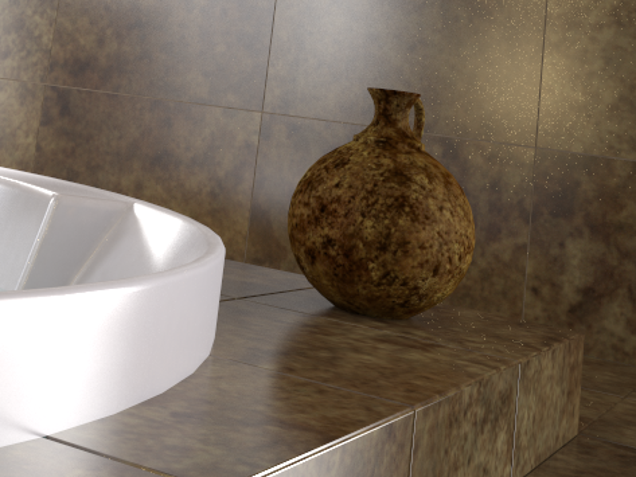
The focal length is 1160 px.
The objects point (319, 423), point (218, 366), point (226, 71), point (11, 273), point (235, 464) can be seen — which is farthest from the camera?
point (226, 71)

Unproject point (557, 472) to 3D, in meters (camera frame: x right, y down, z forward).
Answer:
(0.26, 0.24, 1.44)

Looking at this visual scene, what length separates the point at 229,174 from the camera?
2.59 meters

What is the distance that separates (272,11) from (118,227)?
111cm

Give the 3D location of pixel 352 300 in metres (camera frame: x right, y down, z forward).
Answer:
(0.04, 0.07, 1.46)

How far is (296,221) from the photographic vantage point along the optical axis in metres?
1.47

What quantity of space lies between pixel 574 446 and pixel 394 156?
16.3 inches

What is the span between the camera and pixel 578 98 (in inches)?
90.1

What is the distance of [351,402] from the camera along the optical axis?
1007mm

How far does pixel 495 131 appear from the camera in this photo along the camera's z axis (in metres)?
2.36

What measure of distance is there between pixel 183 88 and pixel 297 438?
6.05 ft

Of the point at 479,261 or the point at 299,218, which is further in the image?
the point at 479,261

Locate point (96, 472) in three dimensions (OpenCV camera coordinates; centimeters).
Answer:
(-13, 13, 72)

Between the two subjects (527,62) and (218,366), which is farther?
(527,62)

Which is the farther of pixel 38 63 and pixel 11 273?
pixel 38 63

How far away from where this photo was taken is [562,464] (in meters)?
1.48

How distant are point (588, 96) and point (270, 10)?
0.70 metres

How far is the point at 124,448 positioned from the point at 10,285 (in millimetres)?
825

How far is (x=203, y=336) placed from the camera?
1.05 metres

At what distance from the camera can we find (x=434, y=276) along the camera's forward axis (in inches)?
56.5

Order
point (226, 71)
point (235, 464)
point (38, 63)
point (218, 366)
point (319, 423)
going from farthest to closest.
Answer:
point (38, 63) > point (226, 71) > point (218, 366) > point (319, 423) > point (235, 464)

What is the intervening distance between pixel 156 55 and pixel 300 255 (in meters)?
1.30

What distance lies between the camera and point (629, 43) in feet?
7.37
